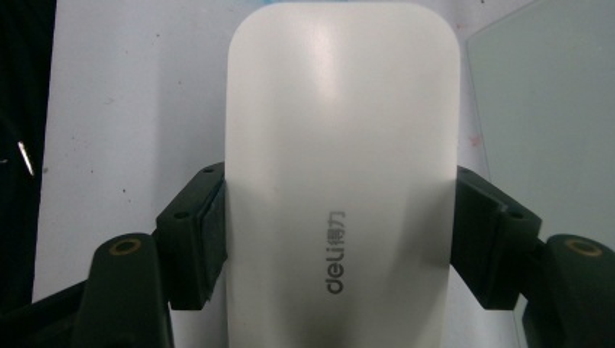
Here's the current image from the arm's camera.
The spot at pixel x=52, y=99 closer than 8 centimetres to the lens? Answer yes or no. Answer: no
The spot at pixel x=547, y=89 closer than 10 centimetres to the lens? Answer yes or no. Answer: no
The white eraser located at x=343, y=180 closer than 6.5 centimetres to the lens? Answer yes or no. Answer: no
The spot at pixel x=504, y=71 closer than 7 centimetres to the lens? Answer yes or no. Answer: no
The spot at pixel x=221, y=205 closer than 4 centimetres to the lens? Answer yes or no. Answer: no
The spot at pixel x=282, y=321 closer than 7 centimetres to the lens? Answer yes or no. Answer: no
